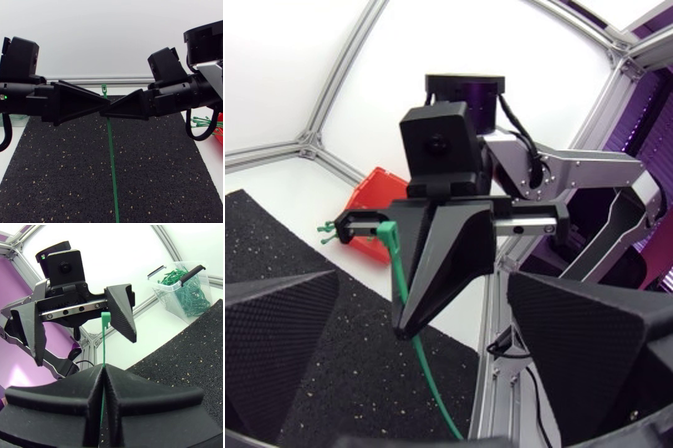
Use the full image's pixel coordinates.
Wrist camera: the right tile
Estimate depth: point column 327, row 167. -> Approximately 811 mm.
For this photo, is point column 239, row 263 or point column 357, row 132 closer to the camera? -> That's point column 239, row 263.
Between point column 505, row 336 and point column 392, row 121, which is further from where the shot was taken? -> Point column 392, row 121 is the farther one.
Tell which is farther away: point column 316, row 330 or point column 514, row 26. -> The farther one is point column 514, row 26.
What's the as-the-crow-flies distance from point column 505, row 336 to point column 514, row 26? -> I get 759 mm.
